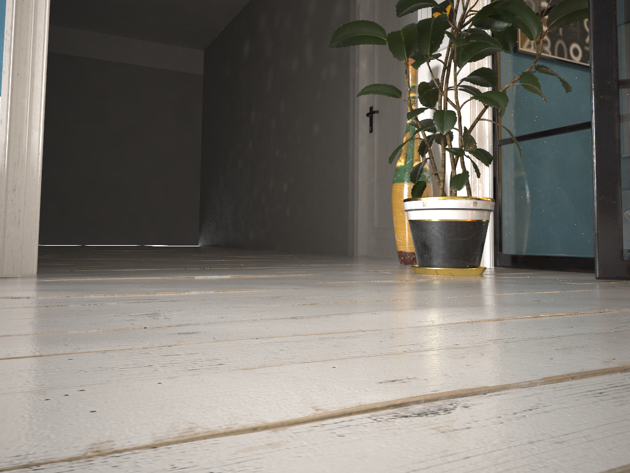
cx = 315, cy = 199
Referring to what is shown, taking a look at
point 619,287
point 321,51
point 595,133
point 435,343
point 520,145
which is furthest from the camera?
point 321,51

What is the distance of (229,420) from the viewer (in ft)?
1.30

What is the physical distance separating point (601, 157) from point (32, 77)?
76.6 inches

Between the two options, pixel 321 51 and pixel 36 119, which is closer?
pixel 36 119

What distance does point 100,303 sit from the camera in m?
1.08

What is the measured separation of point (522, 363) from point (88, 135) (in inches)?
309

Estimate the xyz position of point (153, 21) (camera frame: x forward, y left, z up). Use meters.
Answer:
(7.28, 2.16, 2.38)

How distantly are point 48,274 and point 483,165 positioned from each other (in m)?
2.06

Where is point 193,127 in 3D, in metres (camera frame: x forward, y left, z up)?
(8.27, 1.85, 1.09)

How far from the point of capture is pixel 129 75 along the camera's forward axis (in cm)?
789

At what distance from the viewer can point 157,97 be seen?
805 cm

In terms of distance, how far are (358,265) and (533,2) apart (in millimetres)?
1551

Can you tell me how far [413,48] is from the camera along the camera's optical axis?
2.15 metres

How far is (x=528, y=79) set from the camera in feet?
6.69

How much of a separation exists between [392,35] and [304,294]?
118cm

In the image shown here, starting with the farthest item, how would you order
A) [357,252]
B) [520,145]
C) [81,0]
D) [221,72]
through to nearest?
[221,72] > [81,0] > [357,252] > [520,145]

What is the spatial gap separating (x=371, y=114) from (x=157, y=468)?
398cm

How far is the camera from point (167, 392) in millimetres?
463

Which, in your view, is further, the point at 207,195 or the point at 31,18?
the point at 207,195

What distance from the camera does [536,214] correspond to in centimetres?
258

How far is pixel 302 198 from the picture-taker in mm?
5065

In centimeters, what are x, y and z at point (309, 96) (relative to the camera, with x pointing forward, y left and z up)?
(502, 5, 95)

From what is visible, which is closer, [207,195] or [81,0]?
[81,0]
